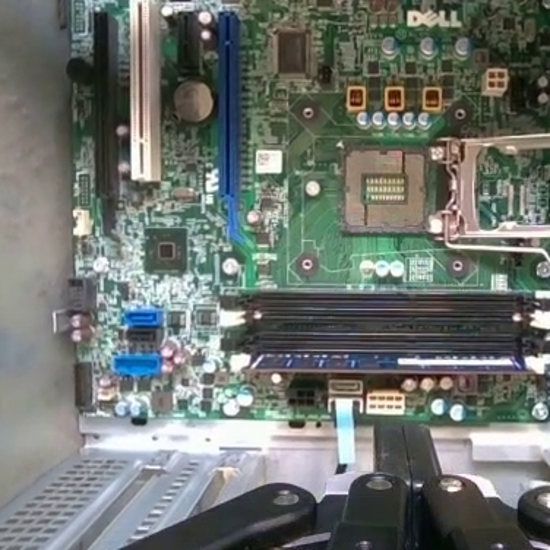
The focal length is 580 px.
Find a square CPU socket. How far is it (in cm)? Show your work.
Pixel: (381, 189)
Edge pixels: (344, 190), (426, 190)
Size in pixels = 426 - 344 = 82 px
Physical size ≈ 4.1 cm
Distance = focal length · physical size / size in pixels = 580 · 4.1 / 82 = 29.0 cm
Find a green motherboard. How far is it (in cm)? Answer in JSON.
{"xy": [316, 198], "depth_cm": 29.1}
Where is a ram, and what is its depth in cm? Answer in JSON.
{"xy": [391, 359], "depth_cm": 27.8}
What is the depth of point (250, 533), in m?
0.10
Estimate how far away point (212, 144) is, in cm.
29.1
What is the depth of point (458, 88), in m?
0.29
